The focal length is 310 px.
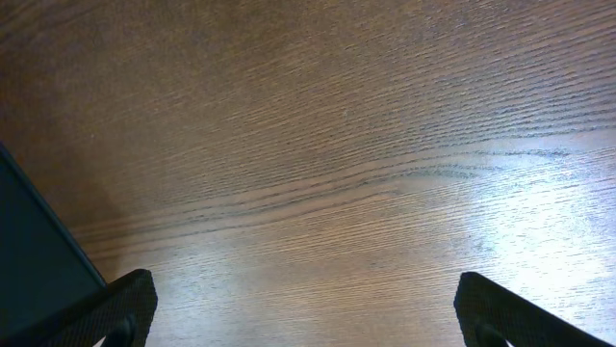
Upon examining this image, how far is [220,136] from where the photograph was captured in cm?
20.8

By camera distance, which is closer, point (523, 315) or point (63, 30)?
point (523, 315)

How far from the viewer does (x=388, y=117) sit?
18.6 cm

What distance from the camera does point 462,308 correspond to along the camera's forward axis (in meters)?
0.092

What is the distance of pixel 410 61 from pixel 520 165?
0.302 feet

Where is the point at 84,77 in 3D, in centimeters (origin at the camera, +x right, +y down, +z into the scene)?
(-14.7, -6.3, 20.5)

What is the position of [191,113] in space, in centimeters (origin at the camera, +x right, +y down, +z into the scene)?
(-7.5, -3.9, 20.4)

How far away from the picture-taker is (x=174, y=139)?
215mm

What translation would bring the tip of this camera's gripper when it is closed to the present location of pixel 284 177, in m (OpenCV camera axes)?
(-0.014, -0.031, 0.119)

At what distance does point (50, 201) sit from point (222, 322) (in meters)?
0.181

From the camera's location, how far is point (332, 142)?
19.8 cm

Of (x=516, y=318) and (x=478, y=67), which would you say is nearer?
(x=516, y=318)

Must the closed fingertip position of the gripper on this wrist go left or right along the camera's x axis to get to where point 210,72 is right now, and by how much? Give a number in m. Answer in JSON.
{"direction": "left", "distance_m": 0.058}

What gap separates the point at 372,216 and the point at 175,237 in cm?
15.9

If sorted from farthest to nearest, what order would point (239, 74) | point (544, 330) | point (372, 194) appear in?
1. point (372, 194)
2. point (239, 74)
3. point (544, 330)

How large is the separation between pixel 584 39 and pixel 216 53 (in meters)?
0.195

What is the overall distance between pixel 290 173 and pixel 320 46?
83 millimetres

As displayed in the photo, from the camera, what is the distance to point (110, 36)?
0.625 feet

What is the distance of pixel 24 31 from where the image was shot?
0.198m

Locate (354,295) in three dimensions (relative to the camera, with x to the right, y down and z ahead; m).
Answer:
(0.040, 0.099, 0.251)

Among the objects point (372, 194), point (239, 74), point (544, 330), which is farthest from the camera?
point (372, 194)

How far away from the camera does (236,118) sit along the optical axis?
0.659 feet

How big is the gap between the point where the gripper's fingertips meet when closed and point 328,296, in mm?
175

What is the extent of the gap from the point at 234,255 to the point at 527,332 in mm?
216

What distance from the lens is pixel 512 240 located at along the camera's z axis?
208 mm

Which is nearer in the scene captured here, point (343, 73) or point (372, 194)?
point (343, 73)

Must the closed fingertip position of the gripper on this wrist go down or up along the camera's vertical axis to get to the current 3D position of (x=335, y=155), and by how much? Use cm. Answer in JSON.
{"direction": "up", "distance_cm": 4.6}
